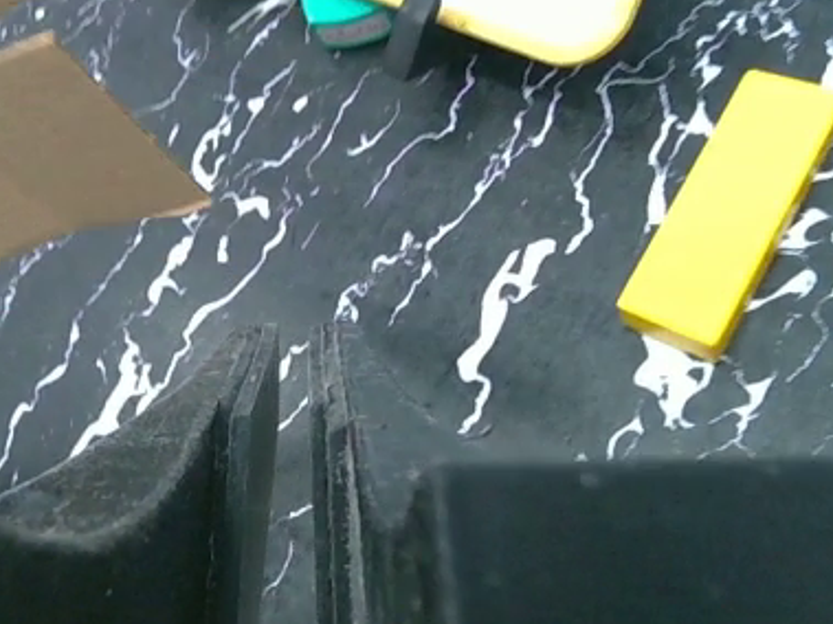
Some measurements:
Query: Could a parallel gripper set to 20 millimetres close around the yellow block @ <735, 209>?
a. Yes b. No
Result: b
